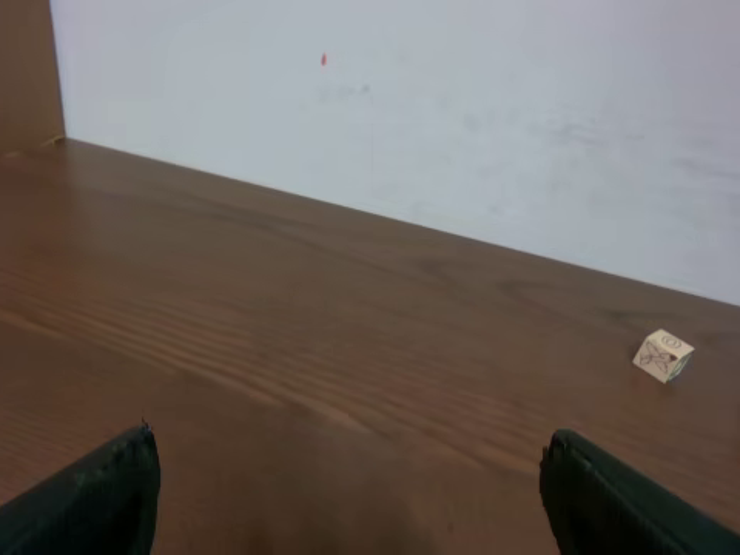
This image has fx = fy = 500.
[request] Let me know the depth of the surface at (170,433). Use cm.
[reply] The surface at (170,433) sits about 29.1 cm away.
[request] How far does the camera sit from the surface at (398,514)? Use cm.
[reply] It's 27.4 cm away.
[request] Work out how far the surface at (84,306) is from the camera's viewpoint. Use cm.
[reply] The surface at (84,306) sits about 37.4 cm away.
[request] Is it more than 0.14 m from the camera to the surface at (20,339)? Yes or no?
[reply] Yes.
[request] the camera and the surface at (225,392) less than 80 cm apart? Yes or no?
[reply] Yes.
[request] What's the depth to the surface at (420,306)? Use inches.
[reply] Maybe 18.2 in.
